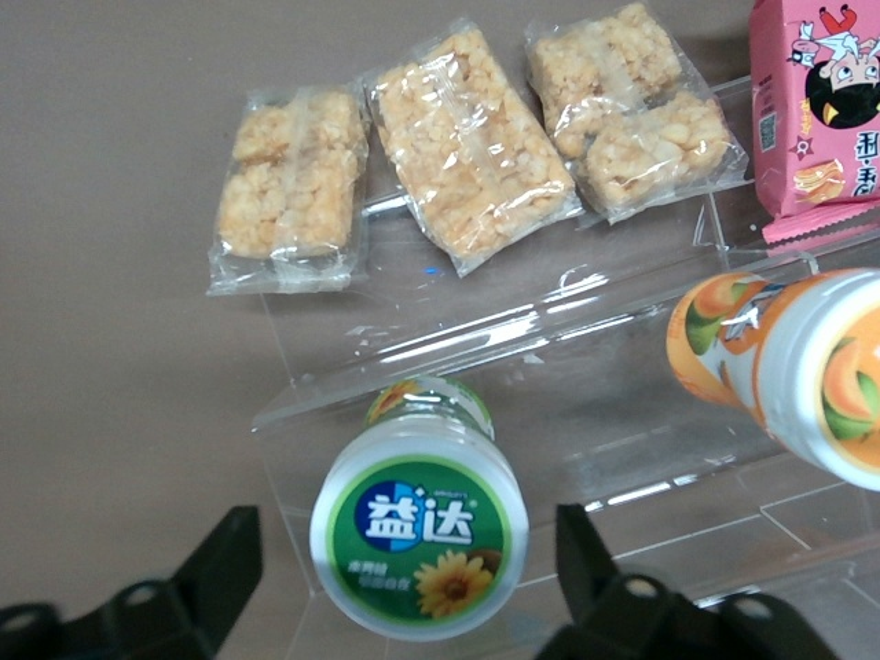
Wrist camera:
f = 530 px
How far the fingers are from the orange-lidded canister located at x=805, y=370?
The straight-line distance between the gripper tips and the orange-lidded canister located at x=805, y=370 is 4.3 in.
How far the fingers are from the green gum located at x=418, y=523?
The straight-line distance between the gripper tips and the green gum located at x=418, y=523 is 1.1 in.
